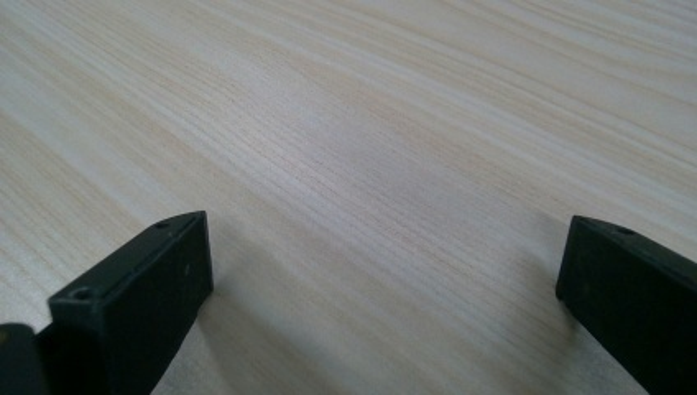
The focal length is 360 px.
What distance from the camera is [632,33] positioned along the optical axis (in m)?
0.143

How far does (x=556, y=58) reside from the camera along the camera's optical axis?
13.7 cm

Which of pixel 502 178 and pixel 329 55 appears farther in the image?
pixel 329 55

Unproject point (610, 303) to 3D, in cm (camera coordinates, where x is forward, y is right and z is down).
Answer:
(6.9, 5.1, 2.1)

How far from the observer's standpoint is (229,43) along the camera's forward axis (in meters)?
0.141

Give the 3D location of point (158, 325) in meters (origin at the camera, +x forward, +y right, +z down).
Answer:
(0.062, -0.033, 0.022)

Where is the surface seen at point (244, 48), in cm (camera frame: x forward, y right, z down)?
(13.9, -4.1, -5.8)

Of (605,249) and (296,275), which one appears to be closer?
(605,249)

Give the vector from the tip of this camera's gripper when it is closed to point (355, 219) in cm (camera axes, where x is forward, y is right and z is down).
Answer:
(-0.5, -0.6, 0.0)

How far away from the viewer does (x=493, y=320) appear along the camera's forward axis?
9.4cm

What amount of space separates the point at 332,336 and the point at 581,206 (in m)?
0.084

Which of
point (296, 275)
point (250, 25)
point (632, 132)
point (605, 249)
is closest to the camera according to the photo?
point (605, 249)

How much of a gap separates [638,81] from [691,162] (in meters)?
0.036

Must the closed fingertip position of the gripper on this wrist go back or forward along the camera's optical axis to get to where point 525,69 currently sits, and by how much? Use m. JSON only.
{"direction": "forward", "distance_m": 0.022}

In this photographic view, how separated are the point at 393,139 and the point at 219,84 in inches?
2.64

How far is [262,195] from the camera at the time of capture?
110mm

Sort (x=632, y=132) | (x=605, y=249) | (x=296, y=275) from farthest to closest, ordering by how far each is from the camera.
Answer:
(x=632, y=132), (x=296, y=275), (x=605, y=249)

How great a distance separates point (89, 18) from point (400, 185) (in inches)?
5.79

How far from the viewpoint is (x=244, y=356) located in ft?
0.296

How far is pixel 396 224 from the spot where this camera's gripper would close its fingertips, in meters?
0.009

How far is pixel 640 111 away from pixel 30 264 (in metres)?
0.201

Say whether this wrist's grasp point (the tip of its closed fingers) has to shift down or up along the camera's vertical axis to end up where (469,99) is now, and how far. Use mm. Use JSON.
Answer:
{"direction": "up", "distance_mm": 42}

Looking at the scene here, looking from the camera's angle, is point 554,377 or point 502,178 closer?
point 554,377

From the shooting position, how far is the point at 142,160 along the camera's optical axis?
0.381ft

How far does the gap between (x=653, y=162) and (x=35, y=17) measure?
0.790 feet

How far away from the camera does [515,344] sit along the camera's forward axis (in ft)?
0.299

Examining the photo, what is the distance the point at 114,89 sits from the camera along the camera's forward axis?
0.130m
